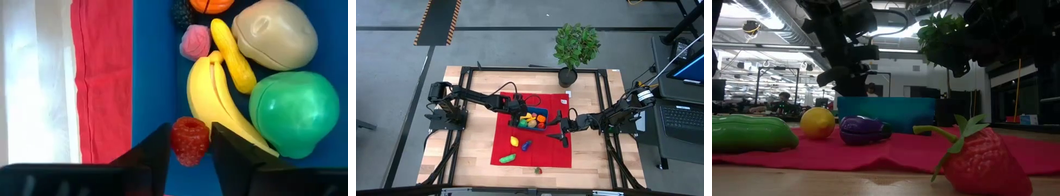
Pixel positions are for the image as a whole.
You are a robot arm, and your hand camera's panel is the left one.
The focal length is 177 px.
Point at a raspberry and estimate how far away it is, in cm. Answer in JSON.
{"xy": [190, 141], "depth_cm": 8.8}
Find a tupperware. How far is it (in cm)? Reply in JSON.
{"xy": [155, 65], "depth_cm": 13.0}
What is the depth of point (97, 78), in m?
0.201
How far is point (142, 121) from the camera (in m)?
0.111
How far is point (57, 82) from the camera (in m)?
0.223
